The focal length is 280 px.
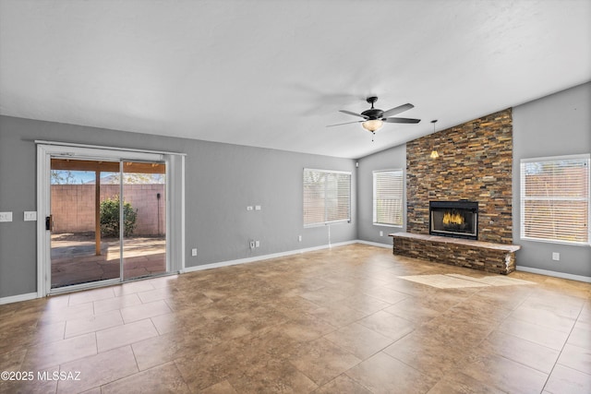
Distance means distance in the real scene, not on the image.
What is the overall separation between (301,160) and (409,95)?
10.6 ft

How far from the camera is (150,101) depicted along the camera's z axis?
376 cm

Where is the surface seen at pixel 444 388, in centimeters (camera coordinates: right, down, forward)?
(112, 145, 207)

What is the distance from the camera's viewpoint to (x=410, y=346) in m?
2.68

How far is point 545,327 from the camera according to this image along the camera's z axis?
3057mm

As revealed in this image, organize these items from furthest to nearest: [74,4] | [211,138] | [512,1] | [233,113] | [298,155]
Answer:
[298,155]
[211,138]
[233,113]
[512,1]
[74,4]

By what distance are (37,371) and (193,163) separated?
368cm

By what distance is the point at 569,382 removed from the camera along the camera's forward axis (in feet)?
7.05

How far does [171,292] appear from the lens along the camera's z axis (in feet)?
13.8

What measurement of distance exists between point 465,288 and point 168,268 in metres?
5.13

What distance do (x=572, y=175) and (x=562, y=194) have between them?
34 centimetres

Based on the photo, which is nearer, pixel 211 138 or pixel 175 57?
pixel 175 57

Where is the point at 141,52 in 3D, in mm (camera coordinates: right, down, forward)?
(-1524, -1437, 2727)

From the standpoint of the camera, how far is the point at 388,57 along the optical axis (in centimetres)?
333

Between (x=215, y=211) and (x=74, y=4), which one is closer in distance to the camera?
(x=74, y=4)

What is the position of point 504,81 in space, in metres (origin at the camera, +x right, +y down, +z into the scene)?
(3.30, -1.82, 4.34)

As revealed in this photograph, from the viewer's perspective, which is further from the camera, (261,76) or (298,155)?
(298,155)

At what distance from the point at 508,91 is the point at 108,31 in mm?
5800

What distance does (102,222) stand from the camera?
495 centimetres

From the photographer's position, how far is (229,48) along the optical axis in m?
2.85

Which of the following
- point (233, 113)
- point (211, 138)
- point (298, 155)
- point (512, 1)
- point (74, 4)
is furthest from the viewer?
point (298, 155)

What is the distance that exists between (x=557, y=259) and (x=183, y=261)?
6862mm

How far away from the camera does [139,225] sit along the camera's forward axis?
5.02 metres
